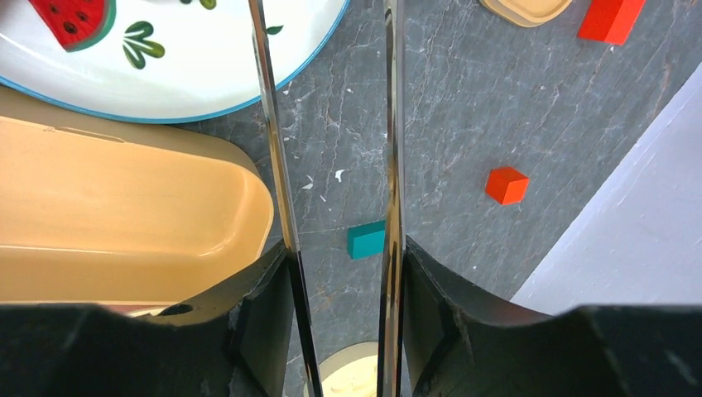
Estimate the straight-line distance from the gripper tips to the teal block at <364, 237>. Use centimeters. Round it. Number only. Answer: 15
